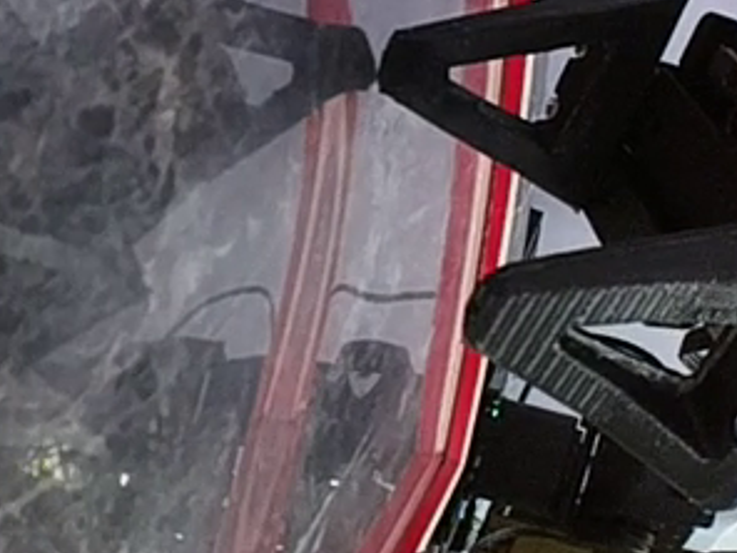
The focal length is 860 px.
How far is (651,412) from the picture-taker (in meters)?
0.158

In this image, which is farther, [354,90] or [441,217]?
[441,217]

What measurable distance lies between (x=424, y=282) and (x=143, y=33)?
214 millimetres

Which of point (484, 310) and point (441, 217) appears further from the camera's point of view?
point (441, 217)

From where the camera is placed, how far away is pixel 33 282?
100 mm

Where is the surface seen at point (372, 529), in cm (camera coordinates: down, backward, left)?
(10.5, -34.7, -0.4)

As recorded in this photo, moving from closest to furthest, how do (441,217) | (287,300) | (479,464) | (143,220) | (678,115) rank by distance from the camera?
(143,220), (287,300), (678,115), (441,217), (479,464)

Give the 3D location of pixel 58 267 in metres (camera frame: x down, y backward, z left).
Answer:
(-0.001, -0.105, 0.040)

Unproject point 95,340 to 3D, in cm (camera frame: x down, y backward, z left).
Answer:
(1.0, -11.7, 3.8)

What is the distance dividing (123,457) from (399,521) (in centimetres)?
25.3

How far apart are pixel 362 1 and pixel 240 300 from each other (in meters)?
0.074

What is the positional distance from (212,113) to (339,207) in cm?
7.3

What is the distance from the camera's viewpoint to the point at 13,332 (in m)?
0.099

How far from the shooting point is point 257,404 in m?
0.184

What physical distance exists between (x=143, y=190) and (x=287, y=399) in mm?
95

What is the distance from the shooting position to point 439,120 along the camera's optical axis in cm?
21.5

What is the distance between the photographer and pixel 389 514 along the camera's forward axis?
364mm

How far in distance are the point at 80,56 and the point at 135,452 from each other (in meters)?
0.070

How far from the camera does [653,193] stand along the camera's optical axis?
0.728ft

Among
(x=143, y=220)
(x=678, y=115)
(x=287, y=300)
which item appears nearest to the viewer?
(x=143, y=220)

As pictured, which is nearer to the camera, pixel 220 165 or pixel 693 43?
pixel 220 165

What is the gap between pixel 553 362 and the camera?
5.85 inches

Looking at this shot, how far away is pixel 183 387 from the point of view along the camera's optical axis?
0.148 m
